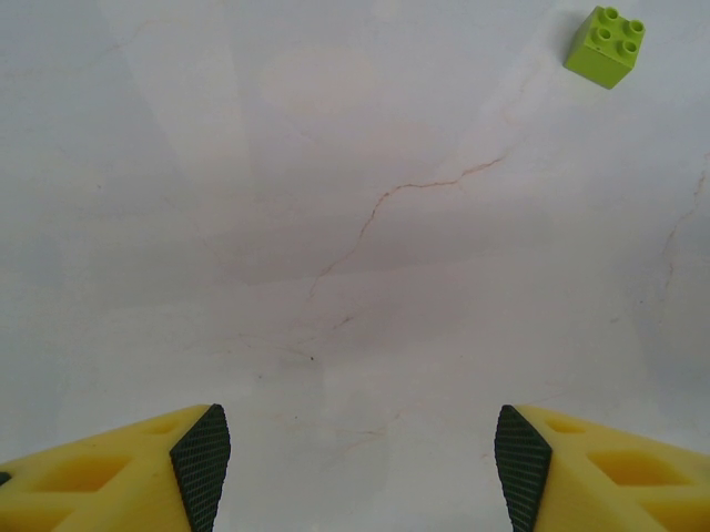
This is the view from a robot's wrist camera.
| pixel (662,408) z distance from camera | 8.2 inches. |
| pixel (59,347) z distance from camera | 7.0 inches. |
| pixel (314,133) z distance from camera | 8.7 inches. |
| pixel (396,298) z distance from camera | 8.0 inches. |
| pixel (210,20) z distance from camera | 9.1 inches. |
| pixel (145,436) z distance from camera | 3.0 inches. |
